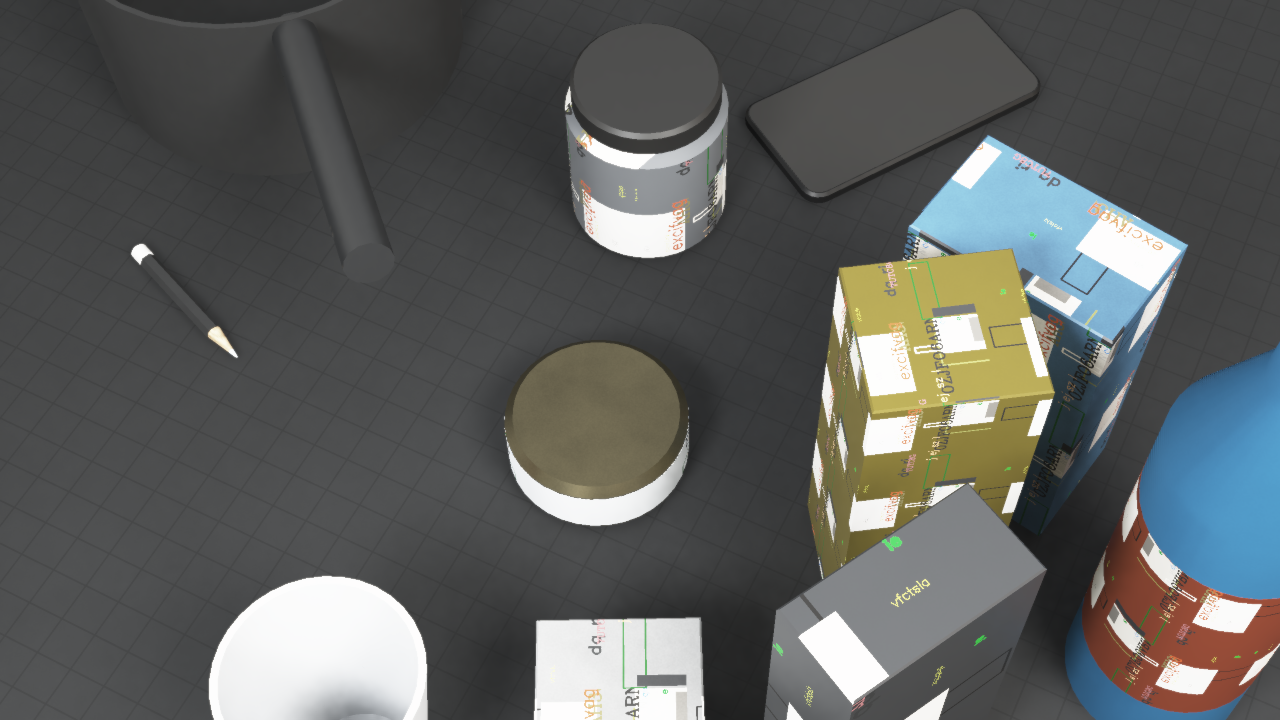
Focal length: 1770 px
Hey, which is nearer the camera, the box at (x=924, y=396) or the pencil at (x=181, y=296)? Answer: the box
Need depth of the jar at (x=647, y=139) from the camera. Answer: 82.2 centimetres
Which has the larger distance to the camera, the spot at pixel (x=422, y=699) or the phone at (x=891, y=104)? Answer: the phone at (x=891, y=104)
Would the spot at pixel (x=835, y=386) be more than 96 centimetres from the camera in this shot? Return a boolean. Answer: false
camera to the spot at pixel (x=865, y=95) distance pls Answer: 94.7 centimetres
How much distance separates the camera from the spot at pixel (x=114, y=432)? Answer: 85.3 centimetres
